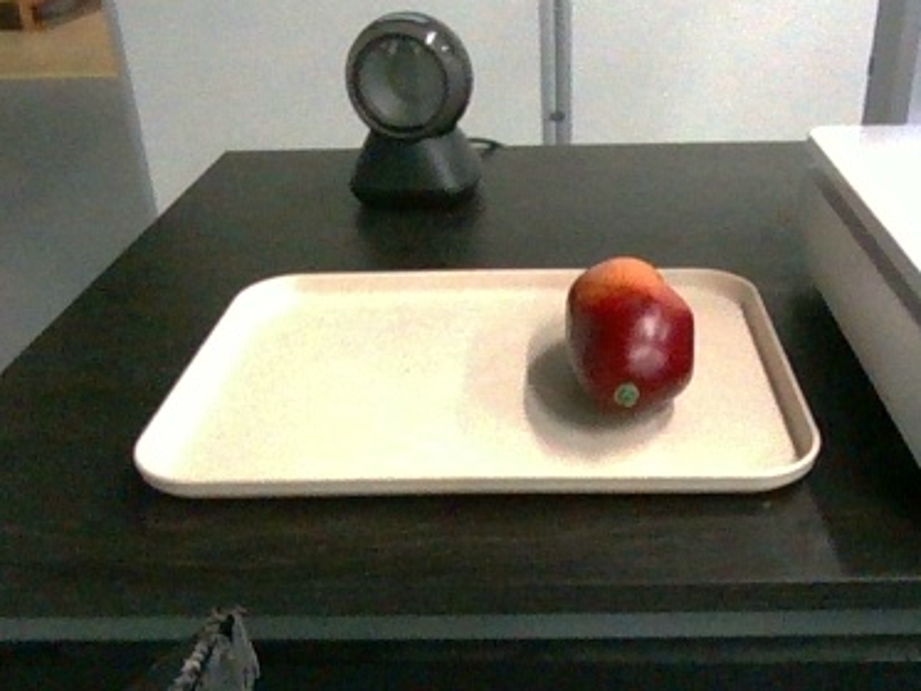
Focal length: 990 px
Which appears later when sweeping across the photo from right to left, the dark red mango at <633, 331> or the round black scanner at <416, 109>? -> the round black scanner
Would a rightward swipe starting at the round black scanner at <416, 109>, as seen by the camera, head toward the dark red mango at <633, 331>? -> yes
